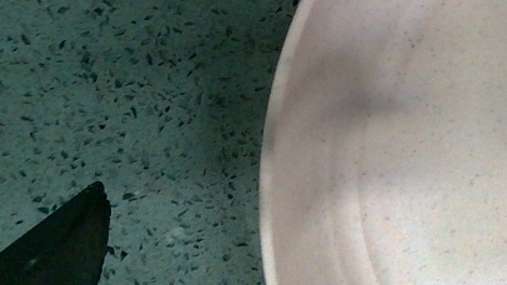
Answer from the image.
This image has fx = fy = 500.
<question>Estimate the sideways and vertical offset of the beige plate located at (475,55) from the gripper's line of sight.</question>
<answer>Right: 0.050 m / up: 0.009 m</answer>
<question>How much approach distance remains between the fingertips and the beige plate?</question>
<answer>0.051 m</answer>
